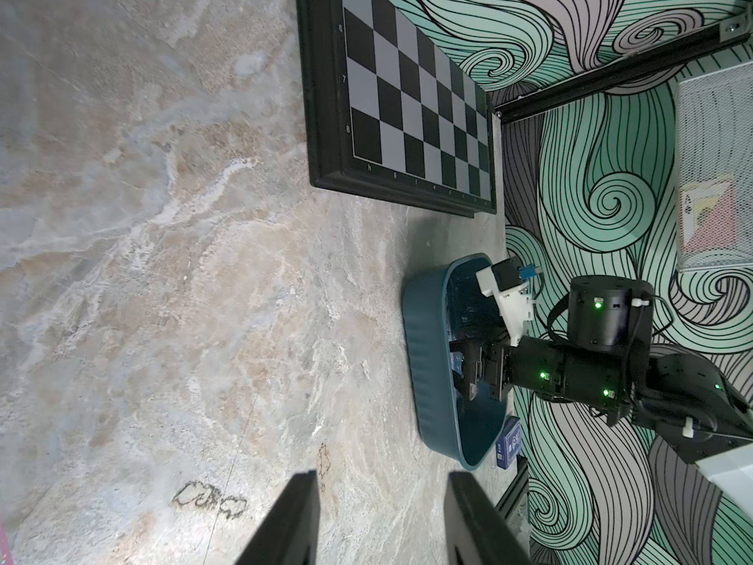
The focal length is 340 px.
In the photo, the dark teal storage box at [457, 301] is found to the right of the gripper.
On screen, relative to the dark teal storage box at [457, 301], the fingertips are lower.
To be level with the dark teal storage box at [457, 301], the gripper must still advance 39.4 centimetres.
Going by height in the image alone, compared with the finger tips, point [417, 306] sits higher.
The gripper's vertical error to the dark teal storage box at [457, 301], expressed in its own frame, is 15.6 centimetres down.
